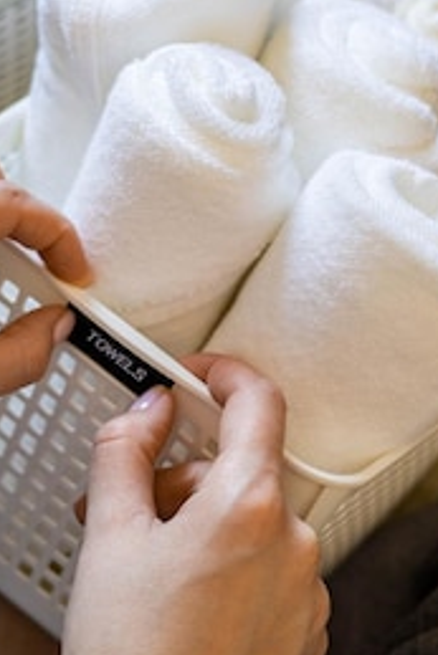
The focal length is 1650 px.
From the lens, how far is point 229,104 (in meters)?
0.73

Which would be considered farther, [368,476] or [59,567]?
[59,567]

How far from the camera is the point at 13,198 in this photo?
72cm

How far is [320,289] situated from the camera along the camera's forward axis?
742 mm

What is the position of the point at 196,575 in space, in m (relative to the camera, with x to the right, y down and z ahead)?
(-0.01, 0.10, 0.67)

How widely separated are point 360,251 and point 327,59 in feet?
0.37

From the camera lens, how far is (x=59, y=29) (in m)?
0.77

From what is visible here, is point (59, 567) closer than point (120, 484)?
No

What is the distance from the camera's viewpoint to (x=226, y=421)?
0.72 meters

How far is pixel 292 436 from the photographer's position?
2.55 ft

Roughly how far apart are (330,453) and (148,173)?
164 mm

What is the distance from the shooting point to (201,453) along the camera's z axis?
30.9 inches

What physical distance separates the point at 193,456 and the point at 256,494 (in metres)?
0.11

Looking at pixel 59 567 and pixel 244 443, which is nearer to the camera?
pixel 244 443

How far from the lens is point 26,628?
991mm

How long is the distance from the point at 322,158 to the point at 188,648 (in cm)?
25

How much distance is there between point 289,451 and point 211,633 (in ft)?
0.42

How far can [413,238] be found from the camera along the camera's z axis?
72 cm

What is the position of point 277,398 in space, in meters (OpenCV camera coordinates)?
(0.03, 0.03, 0.73)

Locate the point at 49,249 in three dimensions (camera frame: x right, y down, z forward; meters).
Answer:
(-0.08, -0.04, 0.75)

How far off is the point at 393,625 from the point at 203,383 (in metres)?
0.32
